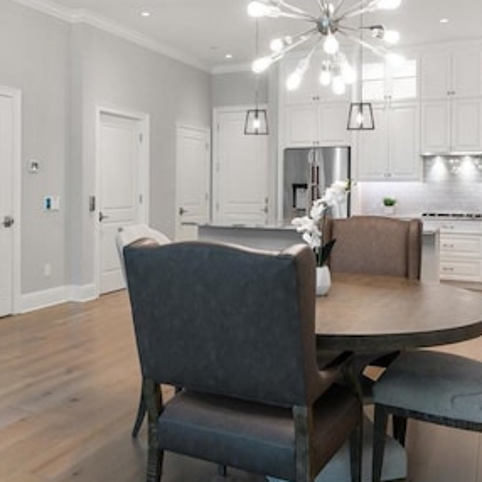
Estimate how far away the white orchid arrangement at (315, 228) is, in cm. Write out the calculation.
Edges: (348, 182), (318, 264)
Actual span ≈ 36.8 cm
Apparent span = √((348 - 318)² + (264 - 182)²) = 87 px
Focal length ≈ 560 px
Distance from the camera = focal length · actual span / apparent span = 560 · 36.8 / 87 = 236.9 cm
